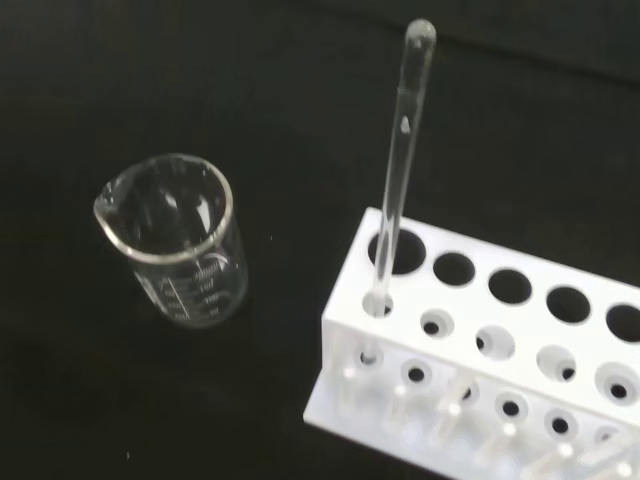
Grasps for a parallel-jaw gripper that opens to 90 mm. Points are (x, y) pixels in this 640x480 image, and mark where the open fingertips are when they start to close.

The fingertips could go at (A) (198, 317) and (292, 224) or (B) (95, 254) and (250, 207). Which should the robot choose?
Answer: B

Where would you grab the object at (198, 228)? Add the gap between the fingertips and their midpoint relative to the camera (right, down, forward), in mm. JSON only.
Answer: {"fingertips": [[97, 262], [250, 204]], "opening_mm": 90, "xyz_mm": [-83, -5, 346]}

